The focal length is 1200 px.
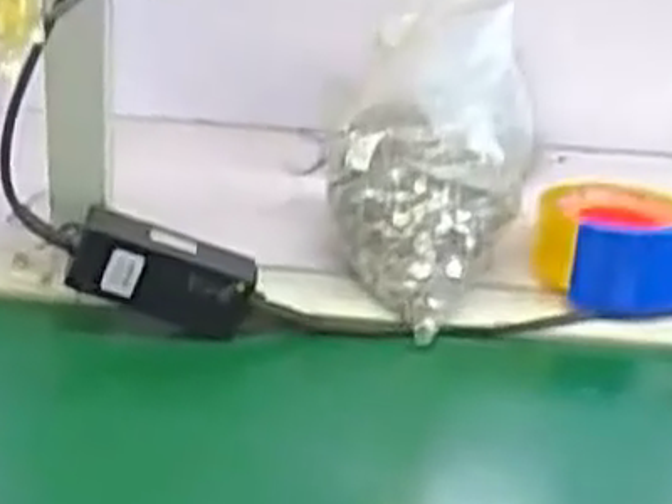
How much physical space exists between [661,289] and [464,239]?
0.14 metres

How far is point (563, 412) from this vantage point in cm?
82.9

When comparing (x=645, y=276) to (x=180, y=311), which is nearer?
(x=180, y=311)

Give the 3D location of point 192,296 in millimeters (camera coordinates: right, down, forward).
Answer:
(-90, 28, 746)

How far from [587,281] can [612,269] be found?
18 millimetres

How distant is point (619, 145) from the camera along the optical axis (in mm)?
1081

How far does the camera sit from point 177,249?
2.439 ft

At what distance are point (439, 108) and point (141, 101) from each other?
34.9 cm

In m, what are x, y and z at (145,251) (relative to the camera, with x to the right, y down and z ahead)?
(-0.118, -0.001, 0.732)

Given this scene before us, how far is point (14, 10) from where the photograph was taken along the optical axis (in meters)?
0.31

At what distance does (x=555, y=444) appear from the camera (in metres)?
0.81

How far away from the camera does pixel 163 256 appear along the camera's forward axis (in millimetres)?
732

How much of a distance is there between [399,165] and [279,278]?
4.35 inches

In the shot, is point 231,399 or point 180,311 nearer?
point 180,311

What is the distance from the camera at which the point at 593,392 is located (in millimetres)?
829

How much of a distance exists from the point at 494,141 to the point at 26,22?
1.572 feet

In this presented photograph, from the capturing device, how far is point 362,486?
34.16 inches

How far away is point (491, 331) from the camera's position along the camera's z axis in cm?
81.9

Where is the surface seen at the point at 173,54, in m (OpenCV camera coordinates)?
(-0.138, -0.167, 1.010)

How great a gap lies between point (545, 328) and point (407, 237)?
0.372 ft
